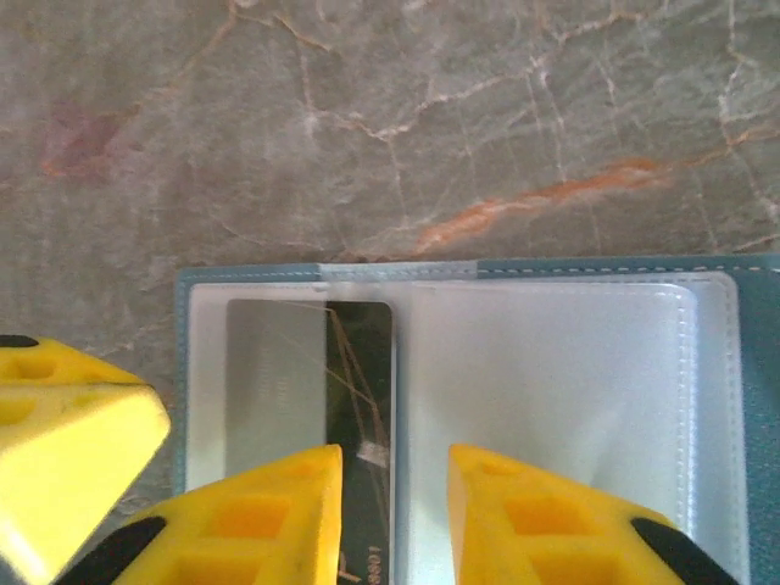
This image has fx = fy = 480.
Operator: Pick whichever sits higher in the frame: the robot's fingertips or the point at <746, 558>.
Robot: In the frame, the robot's fingertips appear higher than the point at <746, 558>.
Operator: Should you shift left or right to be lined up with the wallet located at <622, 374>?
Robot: Right, judging by the image.
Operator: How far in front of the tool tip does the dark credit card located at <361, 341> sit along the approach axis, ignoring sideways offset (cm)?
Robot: Estimated 3.1 cm.
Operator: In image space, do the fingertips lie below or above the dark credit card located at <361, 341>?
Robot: In the frame, the fingertips are below the dark credit card located at <361, 341>.
